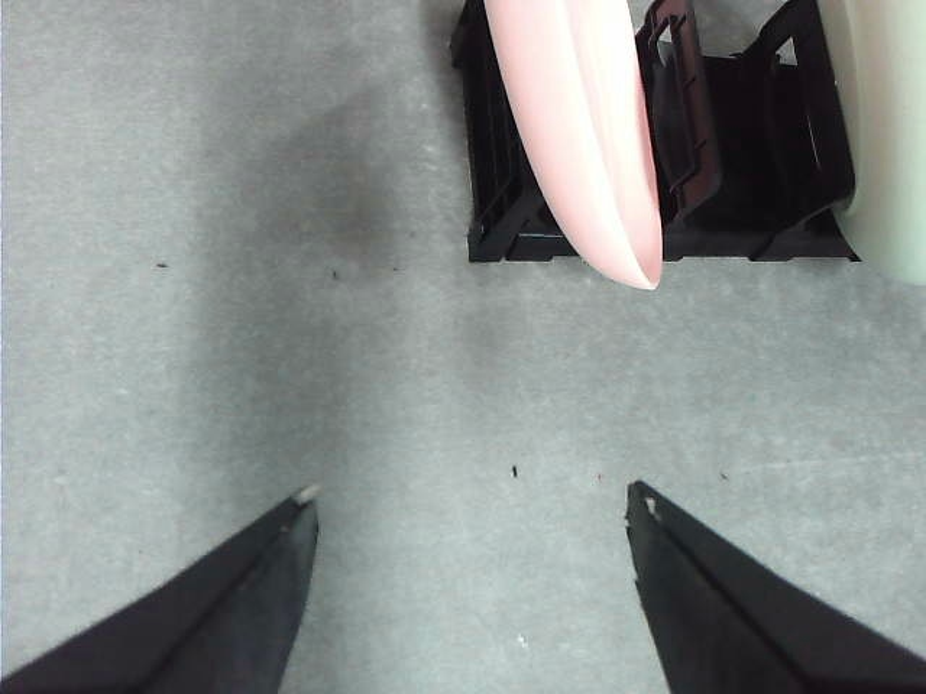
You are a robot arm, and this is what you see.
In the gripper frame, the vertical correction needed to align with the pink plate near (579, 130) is 2.5 inches up.
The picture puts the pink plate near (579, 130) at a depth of 7.5 inches.
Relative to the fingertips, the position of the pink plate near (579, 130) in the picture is higher.
